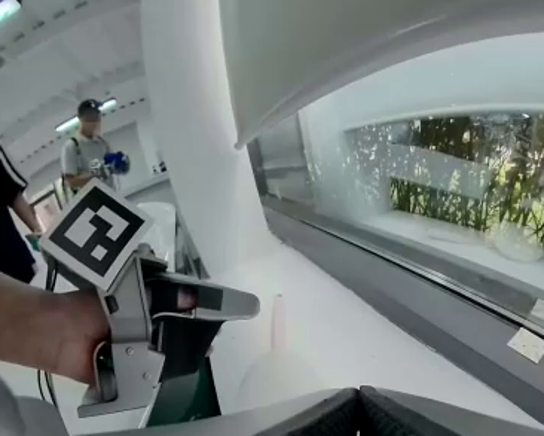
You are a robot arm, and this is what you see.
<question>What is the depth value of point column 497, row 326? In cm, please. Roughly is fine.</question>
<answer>Around 15 cm.</answer>
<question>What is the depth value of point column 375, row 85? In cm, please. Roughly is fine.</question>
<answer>Around 42 cm.</answer>
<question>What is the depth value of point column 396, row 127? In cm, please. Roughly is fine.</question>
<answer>Around 41 cm.</answer>
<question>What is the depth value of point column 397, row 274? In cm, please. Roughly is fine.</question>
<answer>Around 31 cm.</answer>
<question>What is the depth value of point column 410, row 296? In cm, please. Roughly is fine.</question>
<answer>Around 25 cm.</answer>
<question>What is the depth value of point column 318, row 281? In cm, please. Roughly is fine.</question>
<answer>Around 45 cm.</answer>
